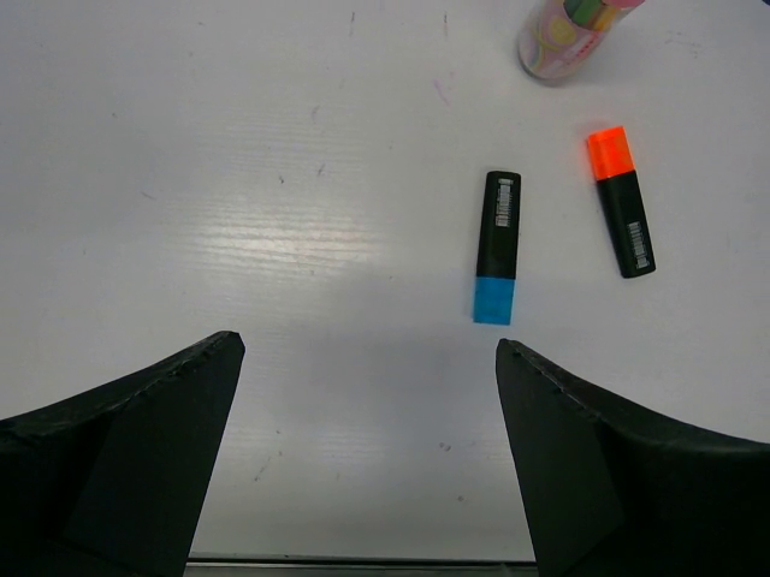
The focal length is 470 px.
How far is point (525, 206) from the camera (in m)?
0.333
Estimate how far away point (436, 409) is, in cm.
33.5
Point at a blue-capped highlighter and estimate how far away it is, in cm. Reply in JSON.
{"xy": [498, 245], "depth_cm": 31.9}
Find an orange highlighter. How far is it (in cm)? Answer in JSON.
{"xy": [614, 168], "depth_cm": 32.2}
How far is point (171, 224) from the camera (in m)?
0.316
